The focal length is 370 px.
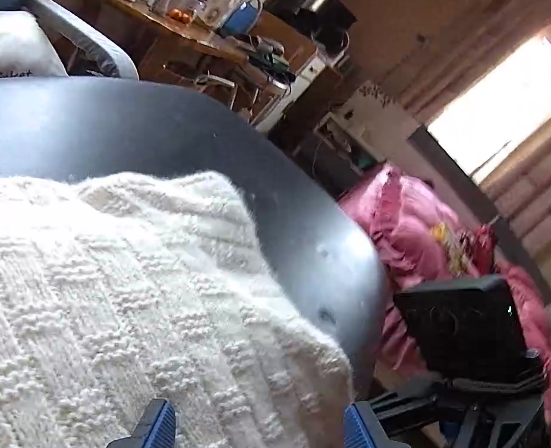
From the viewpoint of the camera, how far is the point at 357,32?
8.293 ft

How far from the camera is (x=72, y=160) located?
304mm

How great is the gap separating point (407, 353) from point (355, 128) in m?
2.004

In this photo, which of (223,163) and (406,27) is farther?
(406,27)

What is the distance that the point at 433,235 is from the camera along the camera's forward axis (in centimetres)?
110.7

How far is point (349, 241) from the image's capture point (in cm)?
61.4

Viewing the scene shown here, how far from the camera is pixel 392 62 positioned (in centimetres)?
254.7

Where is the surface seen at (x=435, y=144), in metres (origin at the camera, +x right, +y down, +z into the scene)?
(1.202, -0.651, 2.570)

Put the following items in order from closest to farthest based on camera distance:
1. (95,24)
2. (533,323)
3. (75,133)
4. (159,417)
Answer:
(159,417)
(75,133)
(95,24)
(533,323)

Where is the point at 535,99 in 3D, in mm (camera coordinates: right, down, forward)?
(1994, -1107, 2227)

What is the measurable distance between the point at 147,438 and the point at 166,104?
53.9cm

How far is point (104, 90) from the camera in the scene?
17.84 inches

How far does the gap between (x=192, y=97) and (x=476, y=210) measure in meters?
2.577

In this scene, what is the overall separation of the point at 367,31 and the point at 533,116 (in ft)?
4.615

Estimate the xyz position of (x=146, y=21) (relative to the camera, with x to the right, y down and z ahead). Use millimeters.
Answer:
(-369, -642, 953)

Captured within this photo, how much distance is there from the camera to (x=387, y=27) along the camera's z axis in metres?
2.459

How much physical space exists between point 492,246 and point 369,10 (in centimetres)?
193.0

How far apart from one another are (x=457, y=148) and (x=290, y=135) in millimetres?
1275

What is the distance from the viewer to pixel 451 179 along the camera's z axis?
258.8cm

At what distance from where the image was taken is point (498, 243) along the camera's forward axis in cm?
247.7

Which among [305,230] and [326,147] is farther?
[326,147]

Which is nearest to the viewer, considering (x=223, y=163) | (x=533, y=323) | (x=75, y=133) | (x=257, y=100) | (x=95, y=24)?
(x=75, y=133)
